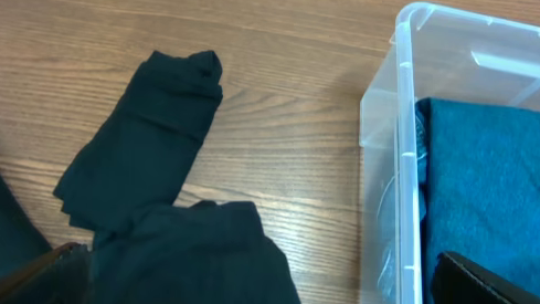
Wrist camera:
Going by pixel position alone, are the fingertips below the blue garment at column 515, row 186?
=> yes
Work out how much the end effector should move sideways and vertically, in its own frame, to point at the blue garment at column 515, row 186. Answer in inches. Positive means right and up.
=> (+9.6, -4.7)
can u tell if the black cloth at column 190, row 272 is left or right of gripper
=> left
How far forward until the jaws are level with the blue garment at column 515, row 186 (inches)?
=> 8.5
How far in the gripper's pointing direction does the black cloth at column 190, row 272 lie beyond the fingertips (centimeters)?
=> 14.9
